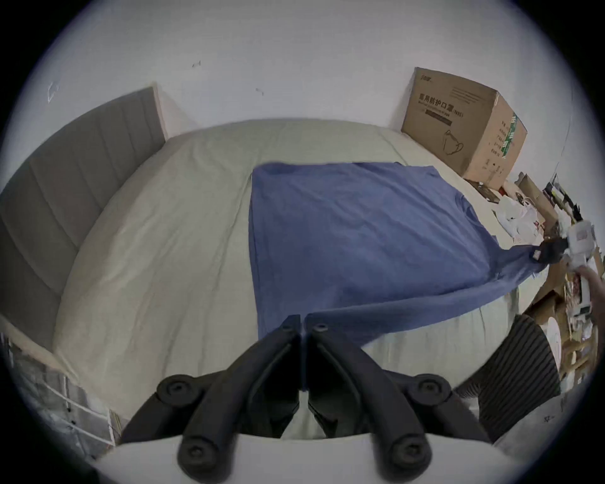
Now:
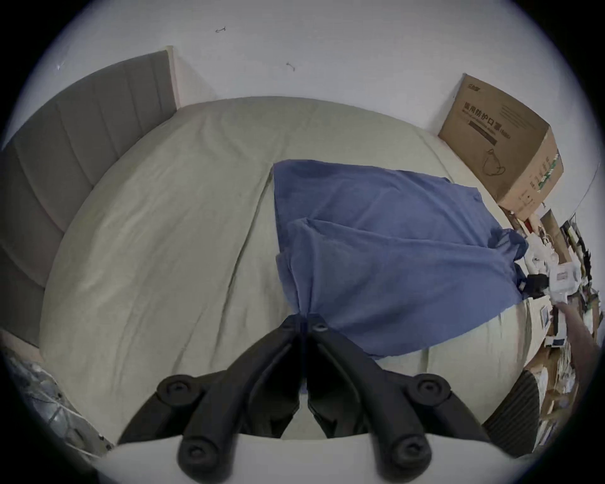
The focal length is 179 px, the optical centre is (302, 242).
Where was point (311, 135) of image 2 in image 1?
[280, 147]
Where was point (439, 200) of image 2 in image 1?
[390, 178]
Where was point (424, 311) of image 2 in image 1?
[374, 250]
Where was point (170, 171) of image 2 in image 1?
[173, 186]
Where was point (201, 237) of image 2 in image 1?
[203, 223]
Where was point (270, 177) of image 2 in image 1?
[250, 181]
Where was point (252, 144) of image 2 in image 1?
[234, 160]
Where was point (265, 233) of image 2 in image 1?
[248, 214]
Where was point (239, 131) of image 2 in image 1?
[223, 152]
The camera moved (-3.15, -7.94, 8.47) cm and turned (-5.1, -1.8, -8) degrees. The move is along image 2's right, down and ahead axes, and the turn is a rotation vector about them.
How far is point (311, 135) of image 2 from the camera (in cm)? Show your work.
Same point in image 1: (280, 147)
Lens distortion: too large to triangulate
Estimated depth ≈ 40.7 cm
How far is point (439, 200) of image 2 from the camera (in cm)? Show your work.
Same point in image 1: (390, 178)
Lens distortion: too large to triangulate
Estimated depth ≈ 31.0 cm
